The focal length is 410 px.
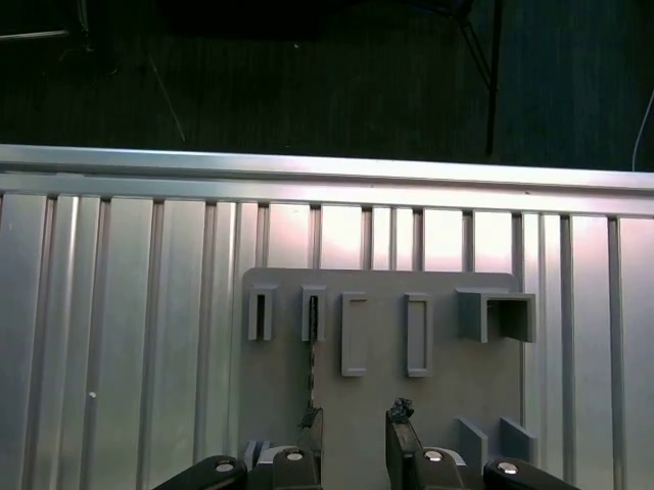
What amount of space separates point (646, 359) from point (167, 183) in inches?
15.62

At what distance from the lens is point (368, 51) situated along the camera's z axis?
45.53 inches

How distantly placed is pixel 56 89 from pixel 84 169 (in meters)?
1.033

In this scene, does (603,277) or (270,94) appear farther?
(270,94)

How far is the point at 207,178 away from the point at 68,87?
3.489ft

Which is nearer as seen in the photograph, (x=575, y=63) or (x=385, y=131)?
(x=385, y=131)

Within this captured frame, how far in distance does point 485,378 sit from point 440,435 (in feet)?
0.177

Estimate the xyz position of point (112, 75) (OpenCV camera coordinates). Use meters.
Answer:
(-0.582, -0.481, 1.098)

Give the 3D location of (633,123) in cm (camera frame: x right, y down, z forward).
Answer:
(91.4, -38.0, 119.0)

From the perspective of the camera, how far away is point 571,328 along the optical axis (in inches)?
12.31

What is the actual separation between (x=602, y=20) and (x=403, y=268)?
141.0cm

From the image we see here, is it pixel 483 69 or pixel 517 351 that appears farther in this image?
pixel 483 69

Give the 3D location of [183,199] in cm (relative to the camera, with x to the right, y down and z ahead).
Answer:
(-10.8, -3.9, 30.8)

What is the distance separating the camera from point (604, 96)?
119.8cm

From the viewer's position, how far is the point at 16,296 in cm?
29.3

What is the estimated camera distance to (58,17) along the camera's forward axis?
1109 mm

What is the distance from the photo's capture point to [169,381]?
29.5cm

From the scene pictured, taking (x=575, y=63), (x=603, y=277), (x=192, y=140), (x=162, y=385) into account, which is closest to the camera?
(x=162, y=385)

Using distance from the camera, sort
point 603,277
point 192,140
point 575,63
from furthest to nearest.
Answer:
point 575,63, point 192,140, point 603,277

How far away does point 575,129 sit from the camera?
46.32 inches

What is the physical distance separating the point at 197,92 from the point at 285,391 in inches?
40.41

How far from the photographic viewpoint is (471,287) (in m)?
0.307

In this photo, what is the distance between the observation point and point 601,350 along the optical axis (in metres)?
0.313
